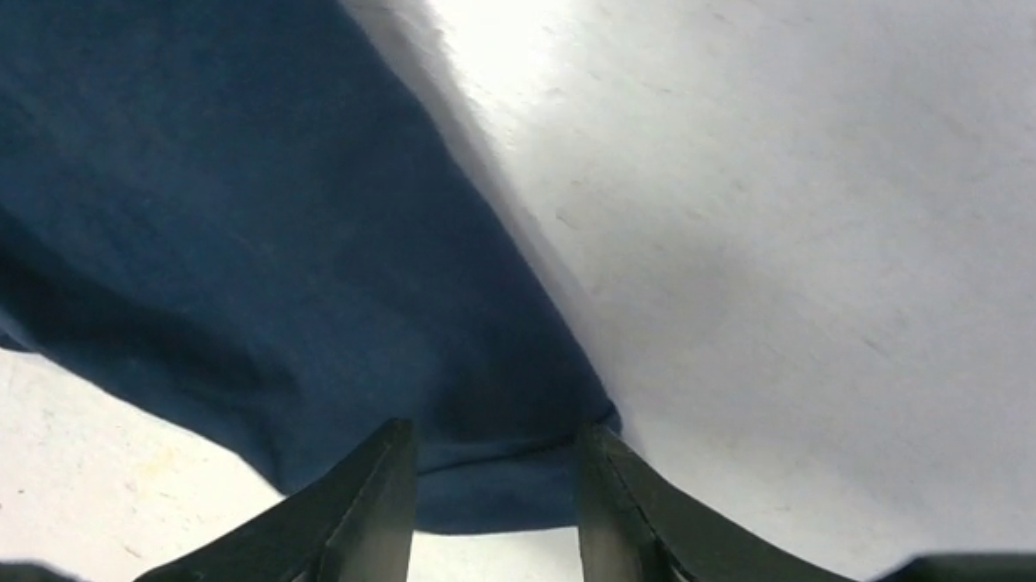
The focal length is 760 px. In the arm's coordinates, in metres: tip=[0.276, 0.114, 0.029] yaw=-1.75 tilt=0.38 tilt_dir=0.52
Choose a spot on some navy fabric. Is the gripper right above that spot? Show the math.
Navy fabric: pixel (97, 118)
Spot straight below the gripper: (510, 395)
Gap right in the image ~ -0.075 m
Gap up in the image ~ 0.056 m
Image right, in the arm's axes = (cos(yaw), sin(yaw)) = (cos(-1.75), sin(-1.75)) = (-0.178, -0.984)
Image up, in the arm's axes = (-sin(yaw), cos(yaw)) = (0.984, -0.178)
Move = gap right * image right + gap up * image up = -0.075 * (-0.178, -0.984) + 0.056 * (0.984, -0.178) = (0.068, 0.064) m
Goal = tip + move = (0.276, 0.114) + (0.068, 0.064) = (0.344, 0.178) m
Length of the move = sqrt(0.068**2 + 0.064**2) = 0.093 m
Lined up (within 0.02 m)? 0.093 >= 0.02, so no
